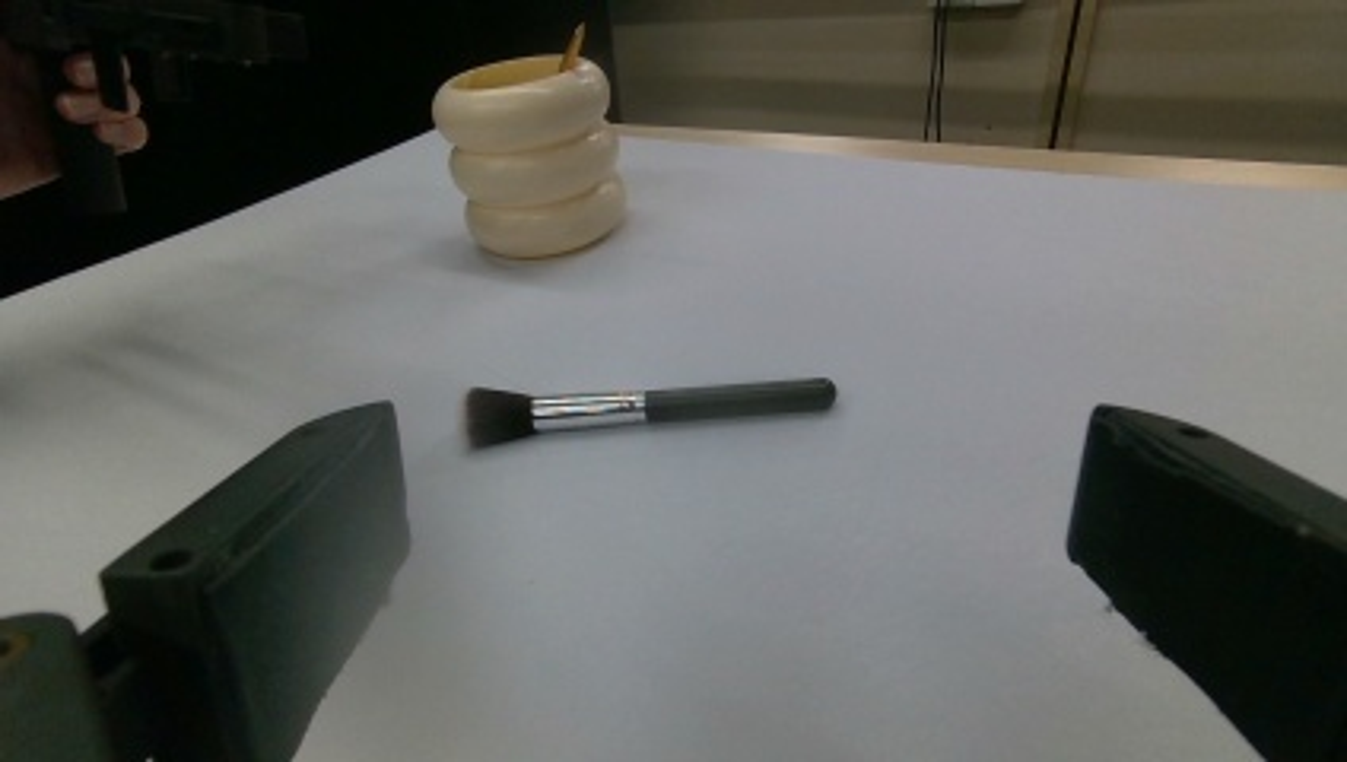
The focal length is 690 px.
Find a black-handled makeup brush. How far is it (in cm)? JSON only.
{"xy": [513, 417], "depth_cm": 27.5}
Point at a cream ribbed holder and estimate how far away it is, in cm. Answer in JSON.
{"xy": [516, 112], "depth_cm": 36.2}
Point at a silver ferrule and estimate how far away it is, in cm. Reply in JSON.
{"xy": [573, 411], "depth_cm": 27.4}
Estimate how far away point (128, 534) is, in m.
0.261
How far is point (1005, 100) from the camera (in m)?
1.382
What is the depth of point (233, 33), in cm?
29.7
